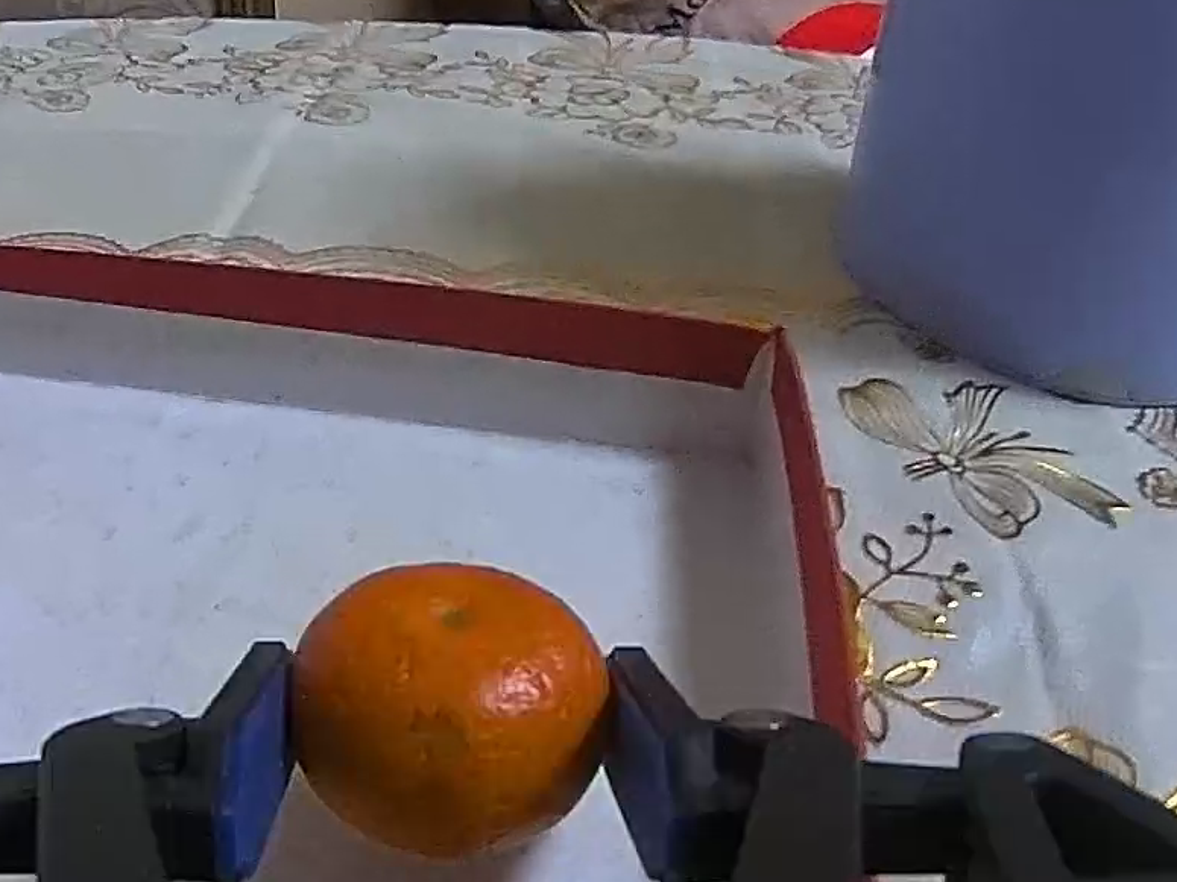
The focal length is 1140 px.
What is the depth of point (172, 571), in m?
0.217
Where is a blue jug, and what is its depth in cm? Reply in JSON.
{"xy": [1110, 40], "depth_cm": 24.9}
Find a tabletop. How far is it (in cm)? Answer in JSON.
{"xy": [1164, 526], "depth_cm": 23.6}
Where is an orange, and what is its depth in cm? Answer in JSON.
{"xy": [453, 711], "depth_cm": 11.9}
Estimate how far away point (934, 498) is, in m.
0.245
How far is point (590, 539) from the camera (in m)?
0.229
